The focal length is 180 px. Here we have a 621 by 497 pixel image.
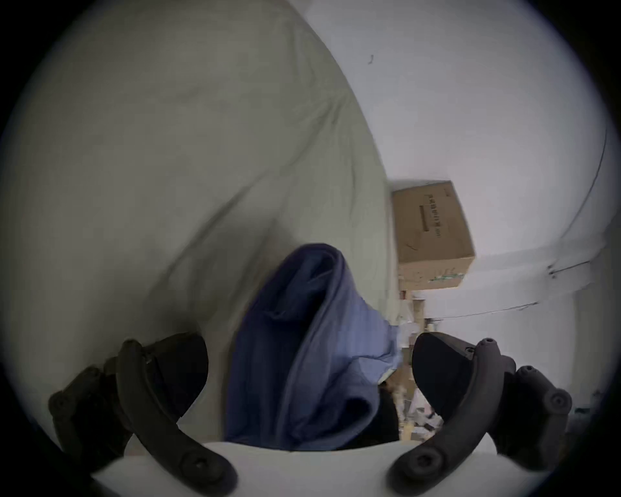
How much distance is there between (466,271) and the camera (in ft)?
3.025

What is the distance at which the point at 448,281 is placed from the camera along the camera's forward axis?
1.080 metres

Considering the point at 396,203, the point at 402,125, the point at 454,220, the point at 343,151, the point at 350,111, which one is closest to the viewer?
the point at 343,151

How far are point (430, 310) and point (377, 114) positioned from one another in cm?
307.6

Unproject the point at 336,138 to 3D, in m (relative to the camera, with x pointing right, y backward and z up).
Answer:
(0.044, -0.279, 0.192)

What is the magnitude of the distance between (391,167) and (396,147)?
0.168 metres

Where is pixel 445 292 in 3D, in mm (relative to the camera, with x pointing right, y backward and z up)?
(2040, -2267, -658)

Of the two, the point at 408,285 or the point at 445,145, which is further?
the point at 408,285

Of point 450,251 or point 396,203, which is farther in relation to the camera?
point 396,203

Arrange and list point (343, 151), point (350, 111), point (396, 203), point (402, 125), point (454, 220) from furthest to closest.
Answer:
point (396, 203)
point (454, 220)
point (402, 125)
point (350, 111)
point (343, 151)

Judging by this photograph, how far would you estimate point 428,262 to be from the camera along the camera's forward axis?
0.922 m

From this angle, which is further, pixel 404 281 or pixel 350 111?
pixel 404 281

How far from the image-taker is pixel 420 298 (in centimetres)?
187.3

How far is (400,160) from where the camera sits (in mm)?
1025

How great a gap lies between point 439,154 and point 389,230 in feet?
2.358

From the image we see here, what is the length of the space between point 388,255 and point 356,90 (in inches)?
32.69

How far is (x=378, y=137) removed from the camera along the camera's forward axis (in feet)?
2.997

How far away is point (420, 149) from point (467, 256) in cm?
70.2

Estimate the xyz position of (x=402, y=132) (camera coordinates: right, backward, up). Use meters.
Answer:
(0.528, -0.841, 0.677)

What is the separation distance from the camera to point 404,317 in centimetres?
96.1

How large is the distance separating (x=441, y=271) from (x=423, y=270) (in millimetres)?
132

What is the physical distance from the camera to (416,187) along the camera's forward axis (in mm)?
1179

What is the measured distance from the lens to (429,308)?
258.4 centimetres
